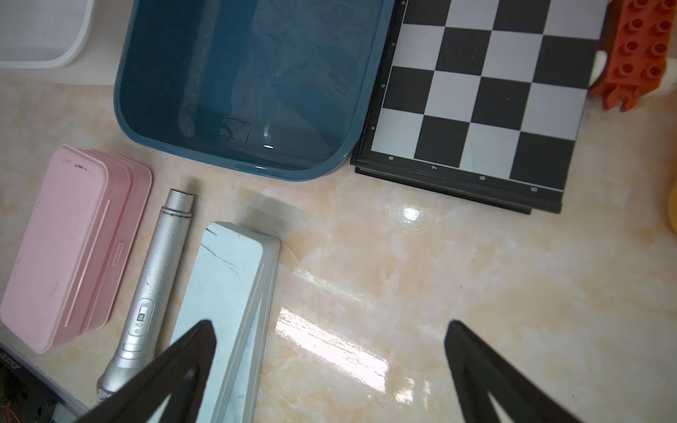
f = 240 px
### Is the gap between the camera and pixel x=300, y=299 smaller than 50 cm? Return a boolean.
True

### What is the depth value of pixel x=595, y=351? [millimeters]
The depth is 190 mm.

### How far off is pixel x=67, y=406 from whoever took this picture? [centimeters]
About 30.9 cm.

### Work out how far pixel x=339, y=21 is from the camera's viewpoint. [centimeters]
Roughly 25.3 cm.

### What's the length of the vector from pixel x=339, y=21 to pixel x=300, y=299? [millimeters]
Estimated: 279 mm.

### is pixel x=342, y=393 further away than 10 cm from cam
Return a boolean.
True

